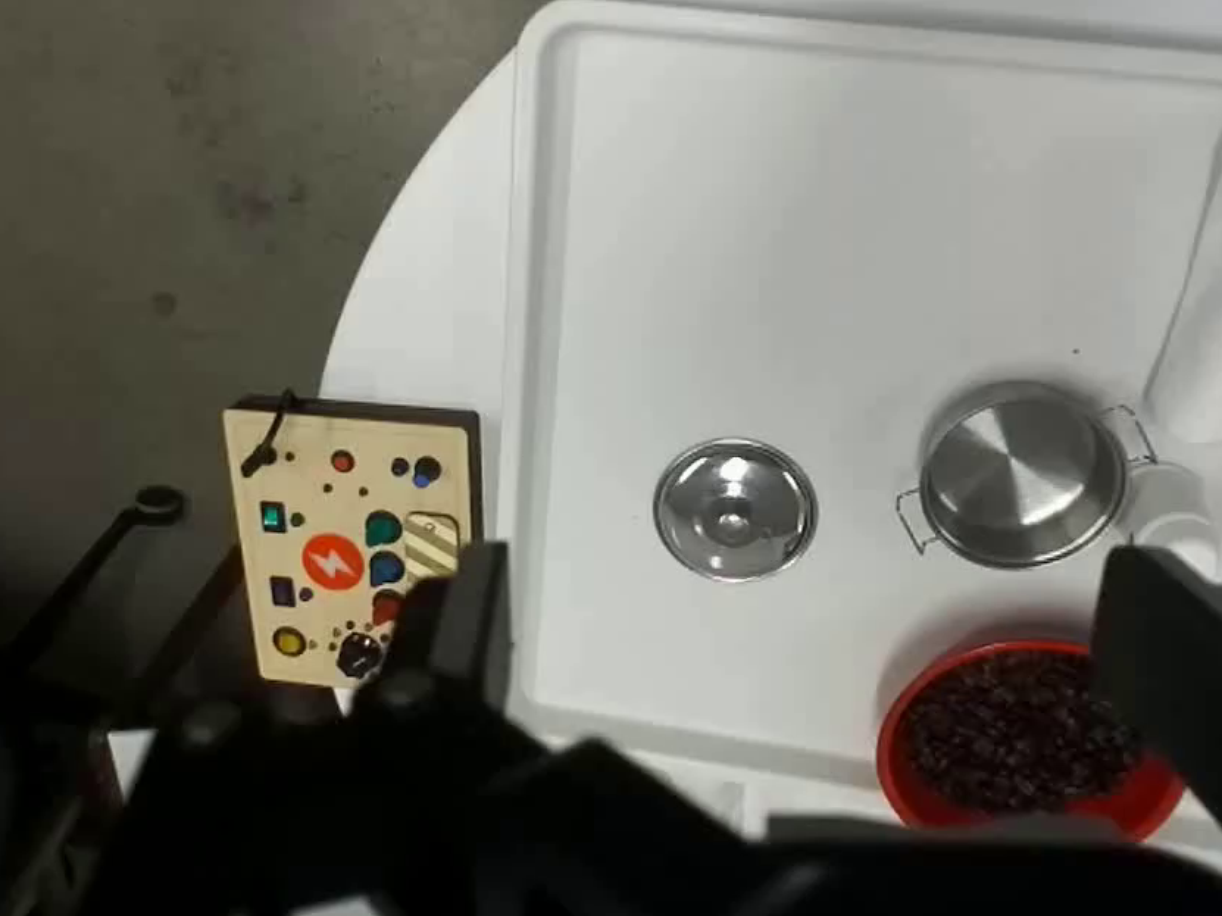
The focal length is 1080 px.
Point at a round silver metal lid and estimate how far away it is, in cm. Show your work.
Pixel: (734, 500)
Edges: (655, 510), (815, 510)
Apparent size = 815 - 655 = 160 px
Real size: about 9.3 cm
Distance from the camera = focal length * real size / apparent size = 1080 * 9.3 / 160 = 62.8 cm
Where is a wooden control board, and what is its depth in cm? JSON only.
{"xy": [355, 474], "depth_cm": 64.5}
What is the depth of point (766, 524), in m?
0.63
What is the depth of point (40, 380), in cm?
156.8
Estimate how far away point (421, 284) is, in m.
0.61
